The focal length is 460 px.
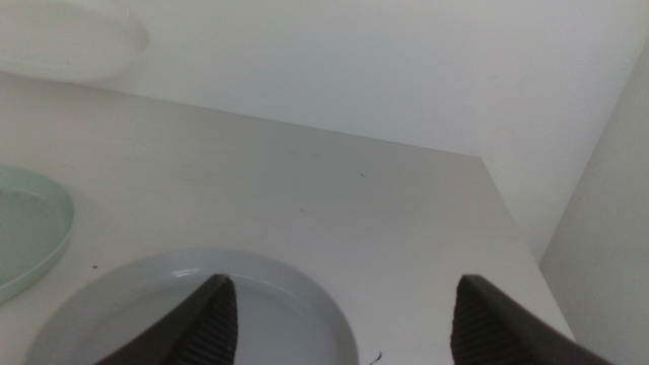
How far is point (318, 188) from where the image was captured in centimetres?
49.9

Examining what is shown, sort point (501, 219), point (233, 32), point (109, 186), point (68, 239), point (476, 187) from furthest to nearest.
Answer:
point (233, 32) → point (476, 187) → point (501, 219) → point (109, 186) → point (68, 239)

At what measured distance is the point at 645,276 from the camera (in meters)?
0.507

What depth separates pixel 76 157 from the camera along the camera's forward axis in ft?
1.546

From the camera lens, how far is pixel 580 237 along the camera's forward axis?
64.1 centimetres

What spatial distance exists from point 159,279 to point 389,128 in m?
0.410

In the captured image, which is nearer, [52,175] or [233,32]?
[52,175]

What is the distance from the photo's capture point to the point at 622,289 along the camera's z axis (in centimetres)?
54.1

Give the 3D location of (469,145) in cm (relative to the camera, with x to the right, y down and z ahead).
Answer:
(21.4, -5.6, 64.9)

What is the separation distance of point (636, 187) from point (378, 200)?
0.315 metres

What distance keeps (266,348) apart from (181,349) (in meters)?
0.229

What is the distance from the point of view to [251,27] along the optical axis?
59.5 cm

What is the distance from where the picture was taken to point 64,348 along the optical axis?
0.880ft

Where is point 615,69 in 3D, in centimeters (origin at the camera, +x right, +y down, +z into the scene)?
(37.8, -14.7, 58.3)

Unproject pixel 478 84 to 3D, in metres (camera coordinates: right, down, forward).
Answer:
(0.211, -0.132, 0.606)

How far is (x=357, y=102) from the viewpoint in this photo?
2.073ft

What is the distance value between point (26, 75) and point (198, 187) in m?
0.383

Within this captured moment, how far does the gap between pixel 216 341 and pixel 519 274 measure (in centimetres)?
37.7

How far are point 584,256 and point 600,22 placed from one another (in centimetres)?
30.1

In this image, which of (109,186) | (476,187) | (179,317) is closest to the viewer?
(179,317)

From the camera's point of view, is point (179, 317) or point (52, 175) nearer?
point (179, 317)

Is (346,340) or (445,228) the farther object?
(445,228)

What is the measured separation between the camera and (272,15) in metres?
0.585
